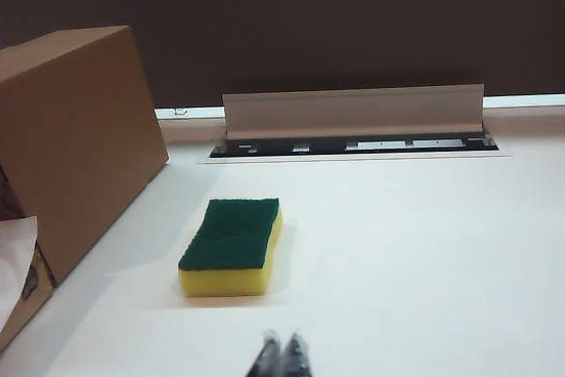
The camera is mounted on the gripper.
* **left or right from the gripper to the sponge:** Left
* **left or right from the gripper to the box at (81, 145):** Left
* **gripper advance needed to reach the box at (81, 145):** 0.310 m
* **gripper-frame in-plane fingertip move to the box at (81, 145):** Left 0.227 m / down 0.132 m
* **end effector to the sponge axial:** 0.215 m
